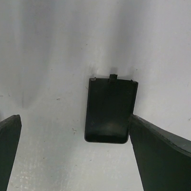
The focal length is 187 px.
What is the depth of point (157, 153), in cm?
9.8
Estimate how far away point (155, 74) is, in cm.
14.9
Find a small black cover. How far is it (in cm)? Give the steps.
Pixel: (111, 110)
Endpoints: (86, 106), (133, 111)
Apparent size = √((133 - 86)² + (111 - 106)²) = 47 px
Real size ≈ 4.0 cm
Depth = focal length × real size / apparent size = 187 × 4.0 / 47 = 15.9 cm
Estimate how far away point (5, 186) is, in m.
0.118
